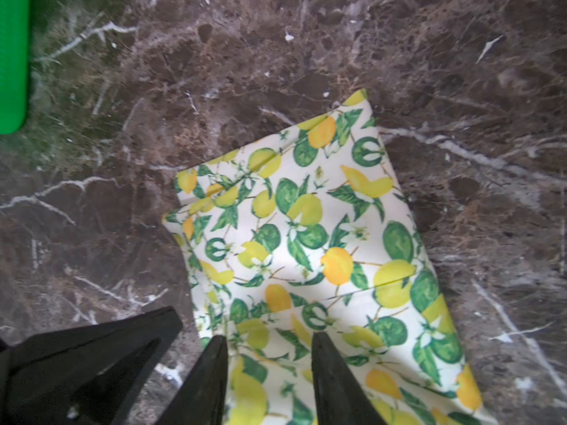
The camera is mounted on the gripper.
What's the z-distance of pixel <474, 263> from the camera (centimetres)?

16.2

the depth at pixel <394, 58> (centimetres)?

17.4

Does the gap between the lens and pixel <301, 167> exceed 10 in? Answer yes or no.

no

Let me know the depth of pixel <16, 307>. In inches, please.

12.5

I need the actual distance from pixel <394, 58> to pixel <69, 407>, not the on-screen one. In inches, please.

10.8

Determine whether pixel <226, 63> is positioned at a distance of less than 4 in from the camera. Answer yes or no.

no

